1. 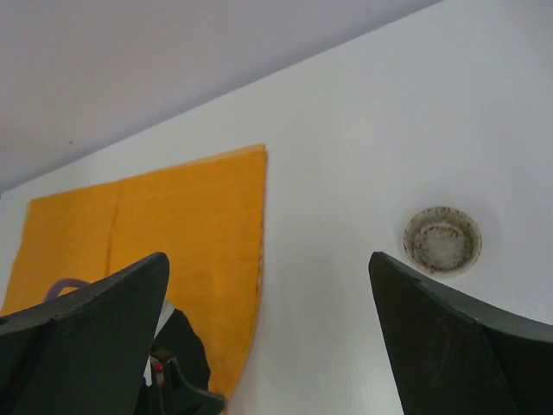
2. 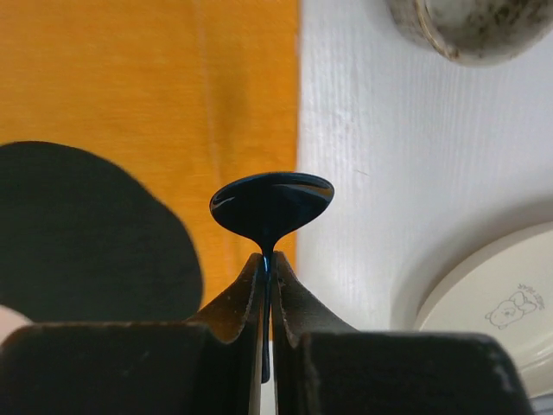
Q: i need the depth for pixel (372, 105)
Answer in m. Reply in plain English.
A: Looks like 0.189 m.
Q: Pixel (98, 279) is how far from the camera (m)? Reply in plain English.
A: Maybe 0.227 m.
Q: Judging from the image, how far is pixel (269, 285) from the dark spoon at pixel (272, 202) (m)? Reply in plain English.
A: It comes to 0.033 m.
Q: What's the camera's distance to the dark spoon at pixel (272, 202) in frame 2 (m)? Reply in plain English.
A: It's roughly 0.126 m from the lens.
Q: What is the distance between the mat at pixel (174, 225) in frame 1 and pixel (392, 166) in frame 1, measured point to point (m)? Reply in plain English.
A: roughly 0.337 m
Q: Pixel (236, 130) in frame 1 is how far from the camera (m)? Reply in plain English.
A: About 0.550 m from the camera.
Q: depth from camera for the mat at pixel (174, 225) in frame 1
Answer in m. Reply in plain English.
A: I'd say 0.537 m.
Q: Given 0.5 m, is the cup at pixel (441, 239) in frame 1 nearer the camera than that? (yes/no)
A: Yes
